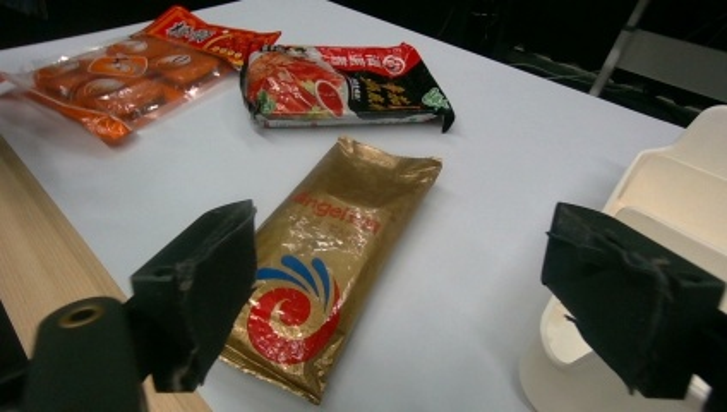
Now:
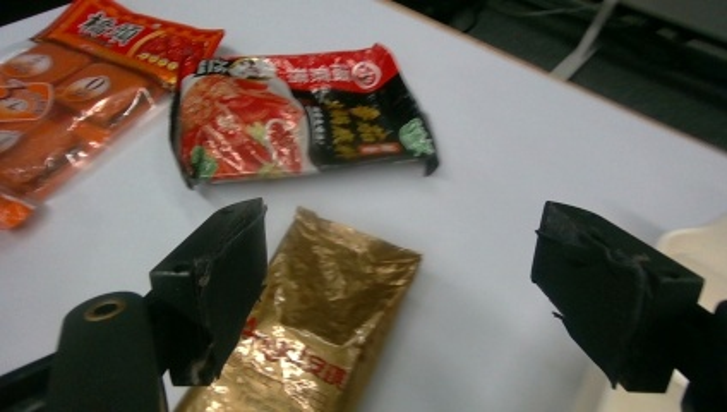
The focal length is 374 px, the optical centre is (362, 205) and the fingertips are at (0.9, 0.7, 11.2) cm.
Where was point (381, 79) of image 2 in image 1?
[406, 68]
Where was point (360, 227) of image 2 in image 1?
[389, 151]
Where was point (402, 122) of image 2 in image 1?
[423, 92]
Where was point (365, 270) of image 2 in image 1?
[394, 175]
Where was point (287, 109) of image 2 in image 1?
[332, 75]
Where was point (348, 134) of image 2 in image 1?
[380, 98]
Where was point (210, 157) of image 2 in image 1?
[271, 99]
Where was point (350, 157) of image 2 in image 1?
[381, 109]
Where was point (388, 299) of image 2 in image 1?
[414, 188]
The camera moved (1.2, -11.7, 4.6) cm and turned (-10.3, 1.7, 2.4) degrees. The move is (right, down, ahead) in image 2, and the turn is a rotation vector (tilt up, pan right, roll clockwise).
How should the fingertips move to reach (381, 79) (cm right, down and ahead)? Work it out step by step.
Match in image 1: (406, 68)
Lens distortion: small
Corrected for the turn = (406, 68) rotated by (10.3, -1.7, -2.4) degrees = (390, -16)
Parallax in y = -16 - 79 = -95 px
Pixels from centre = -16 - 205 = -221 px
Depth = (focal length * move down - pixels from centre * move ahead) / parallax = (374 * (-11.7) - (-221) * 4.6) / (-95) = (-4375.8 - (-1016.6)) / (-95) = -3359.2 / (-95) = 35.4 cm
Right of the camera = (x - centre x) * depth / focal length = (381 - 362) * 35.4 / 374 = 1.8 cm
Down from the camera = (y - centre y) * depth / focal length = (79 - 205) * 35.4 / 374 = -11.9 cm
From the fingertips = (right, down, depth) - fingertips = (1.8, -11.9, 35.4) - (0.9, 0.7, 11.2) = (0.9, -12.6, 24.2) cm
Is that point where the fingertips would close? no
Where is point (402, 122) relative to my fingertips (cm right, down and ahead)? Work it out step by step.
Match in image 1: (423, 92)
Lens distortion: small
Corrected for the turn = (423, 92) rotated by (10.3, -1.7, -2.4) degrees = (409, 12)
Parallax in y = 12 - 122 = -110 px
Pixels from centre = 12 - 205 = -193 px
Depth = (focal length * move down - pixels from centre * move ahead) / parallax = (374 * (-11.7) - (-193) * 4.6) / (-110) = (-4375.8 - (-887.8)) / (-110) = -3488 / (-110) = 31.7 cm
Right of the camera = (x - centre x) * depth / focal length = (402 - 362) * 31.7 / 374 = 3.4 cm
Down from the camera = (y - centre y) * depth / focal length = (122 - 205) * 31.7 / 374 = -7.0 cm
From the fingertips = (right, down, depth) - fingertips = (3.4, -7.0, 31.7) - (0.9, 0.7, 11.2) = (2.5, -7.7, 20.5) cm
Is that point where the fingertips would close? no
